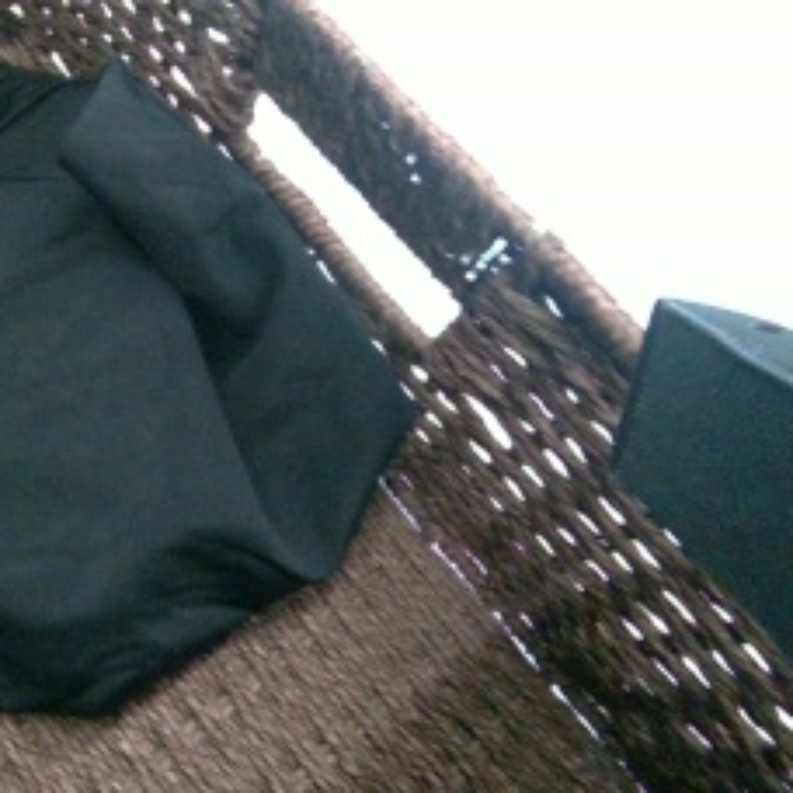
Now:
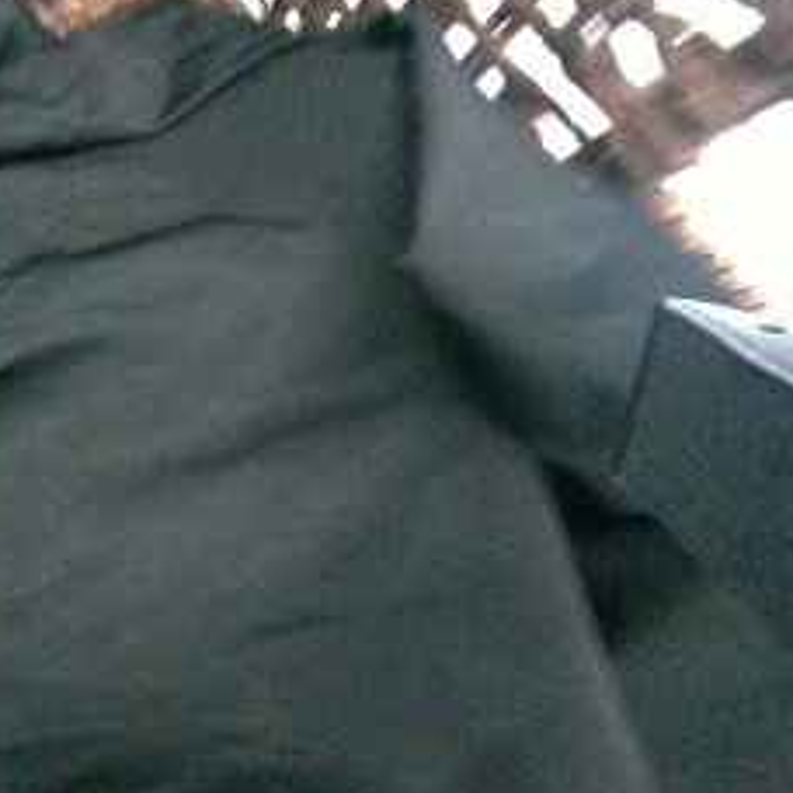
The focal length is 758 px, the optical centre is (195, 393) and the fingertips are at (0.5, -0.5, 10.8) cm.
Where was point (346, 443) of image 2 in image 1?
[66, 283]
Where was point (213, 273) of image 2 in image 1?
[0, 203]
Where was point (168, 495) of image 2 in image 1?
out of view
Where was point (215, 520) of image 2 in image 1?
out of view
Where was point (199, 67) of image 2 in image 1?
[10, 101]
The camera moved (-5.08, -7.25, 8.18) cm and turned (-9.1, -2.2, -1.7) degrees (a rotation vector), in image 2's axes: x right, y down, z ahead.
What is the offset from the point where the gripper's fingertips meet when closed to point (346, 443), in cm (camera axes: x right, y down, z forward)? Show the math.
Same point in image 1: (66, 283)
Lens distortion: small
Without the rotation = (66, 283) rotated by (9.1, 2.2, 1.7) degrees = (97, 154)
Parallax in y = 154 - 443 = -289 px
Pixels from centre = 154 - 393 = -239 px
Depth = (focal length * move down - pixels from centre * move ahead) / parallax = (758 * (-7.25) - (-239) * 8.18) / (-289) = (-5495.5 - (-1955.02)) / (-289) = -3540.48 / (-289) = 12.3 cm
Right of the camera = (x - centre x) * depth / focal length = (346 - 195) * 12.3 / 758 = 2.5 cm
Down from the camera = (y - centre y) * depth / focal length = (443 - 393) * 12.3 / 758 = 0.8 cm
From the fingertips = (right, down, depth) - fingertips = (2.5, 0.8, 12.3) - (0.5, -0.5, 10.8) = (2.0, 1.3, 1.5) cm
Between the fingers? maybe
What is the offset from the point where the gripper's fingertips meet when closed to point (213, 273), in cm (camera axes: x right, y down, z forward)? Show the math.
Same point in image 1: (0, 203)
Lens distortion: small
Without the rotation = (0, 203) rotated by (9.1, 2.2, 1.7) degrees = (29, 65)
Parallax in y = 65 - 273 = -208 px
Pixels from centre = 65 - 393 = -328 px
Depth = (focal length * move down - pixels from centre * move ahead) / parallax = (758 * (-7.25) - (-328) * 8.18) / (-208) = (-5495.5 - (-2683.04)) / (-208) = -2812.46 / (-208) = 13.5 cm
Right of the camera = (x - centre x) * depth / focal length = (213 - 195) * 13.5 / 758 = 0.3 cm
Down from the camera = (y - centre y) * depth / focal length = (273 - 393) * 13.5 / 758 = -2.1 cm
From the fingertips = (right, down, depth) - fingertips = (0.3, -2.1, 13.5) - (0.5, -0.5, 10.8) = (-0.2, -1.6, 2.7) cm
Between the fingers? no
